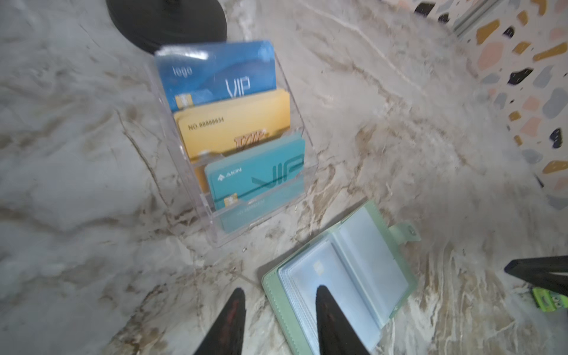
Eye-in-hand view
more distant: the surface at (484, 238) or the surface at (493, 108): The surface at (493, 108)
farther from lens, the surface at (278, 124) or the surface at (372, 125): The surface at (372, 125)
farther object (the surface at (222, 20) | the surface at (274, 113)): The surface at (222, 20)
